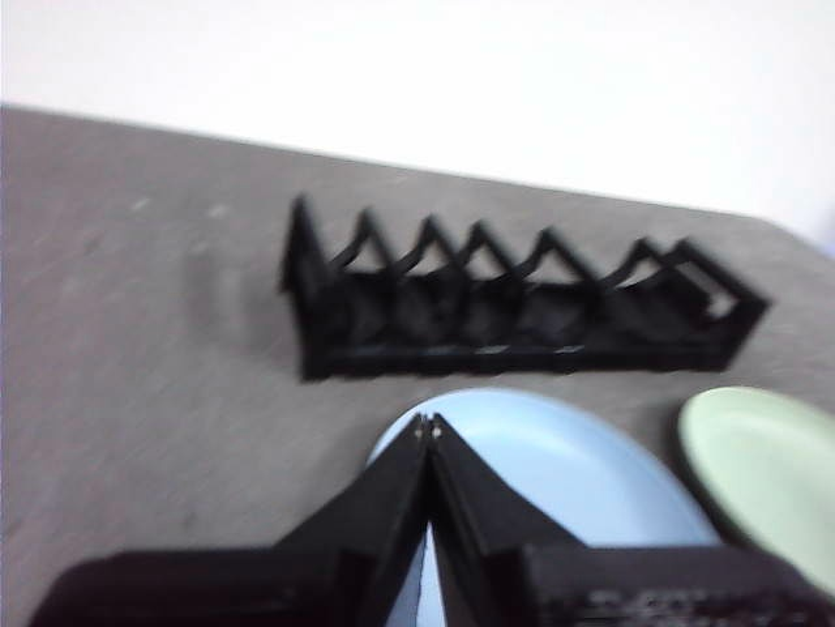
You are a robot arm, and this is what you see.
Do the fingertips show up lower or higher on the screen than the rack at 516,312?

lower

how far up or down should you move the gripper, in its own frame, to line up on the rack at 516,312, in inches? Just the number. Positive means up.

-3.2

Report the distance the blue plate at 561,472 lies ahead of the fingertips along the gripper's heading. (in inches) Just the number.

8.1

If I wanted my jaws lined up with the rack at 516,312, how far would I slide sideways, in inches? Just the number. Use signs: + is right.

+2.6

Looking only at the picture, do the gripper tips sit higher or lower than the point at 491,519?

higher

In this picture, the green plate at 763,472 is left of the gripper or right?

right

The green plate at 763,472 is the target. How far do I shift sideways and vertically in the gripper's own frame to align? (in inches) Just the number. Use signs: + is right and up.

+9.7, -7.5

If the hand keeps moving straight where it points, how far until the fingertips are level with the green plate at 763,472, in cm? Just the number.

25.4

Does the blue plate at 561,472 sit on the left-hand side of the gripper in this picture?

no

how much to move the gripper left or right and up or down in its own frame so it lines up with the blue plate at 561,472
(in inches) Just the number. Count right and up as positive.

+3.4, -6.1

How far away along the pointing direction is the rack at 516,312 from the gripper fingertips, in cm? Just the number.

29.6

